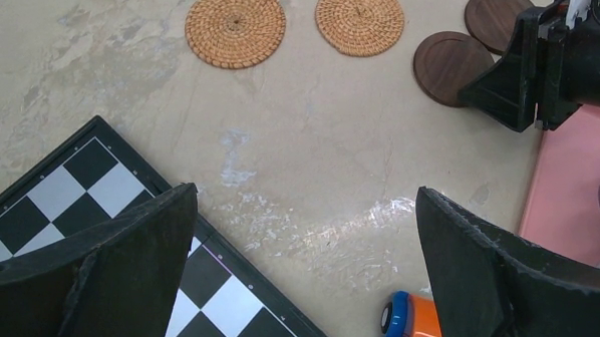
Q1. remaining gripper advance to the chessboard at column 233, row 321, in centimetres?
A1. 1.3 cm

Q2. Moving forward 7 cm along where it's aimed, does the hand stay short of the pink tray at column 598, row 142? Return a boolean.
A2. true

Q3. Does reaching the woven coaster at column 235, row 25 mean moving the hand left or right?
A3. left

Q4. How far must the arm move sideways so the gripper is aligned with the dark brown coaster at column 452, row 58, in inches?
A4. right 5.7 in

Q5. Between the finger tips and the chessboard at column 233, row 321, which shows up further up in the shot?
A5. the finger tips

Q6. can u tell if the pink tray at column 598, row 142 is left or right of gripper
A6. right

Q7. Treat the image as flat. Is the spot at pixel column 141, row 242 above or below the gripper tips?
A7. below

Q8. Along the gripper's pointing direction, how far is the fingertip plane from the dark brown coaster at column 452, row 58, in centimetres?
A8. 25.6 cm

